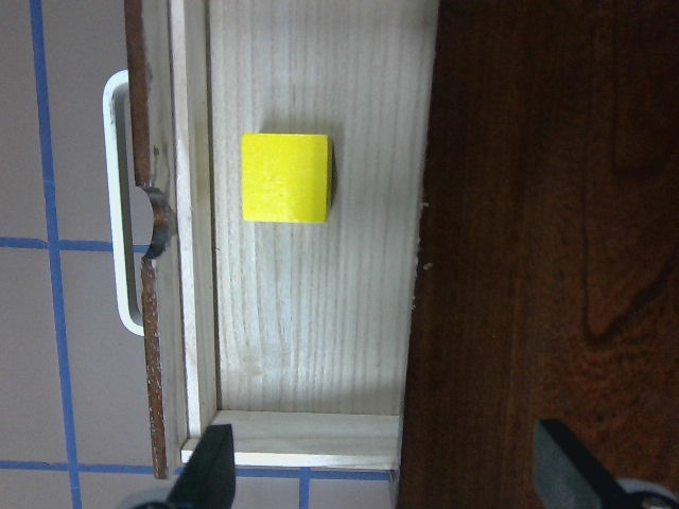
how do i move the hand so it points straight at the white handle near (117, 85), left/right and up/down
Answer in centimeters. Leave out the unit. Use signs: + is left and up.
(+14.5, +14.2)
Along the approach vector, what's the offset from the TCP to the white handle? Answer in centimeters. Leave out the unit.
14.2
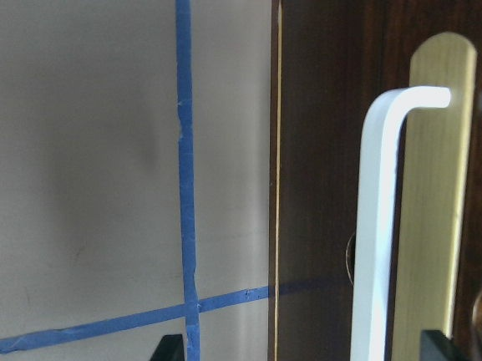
how do i move the hand so it points straight at the white handle, left/right and up/down
Answer in centimeters. Leave out the unit. Count left and up as positive.
(-3.0, +9.3)
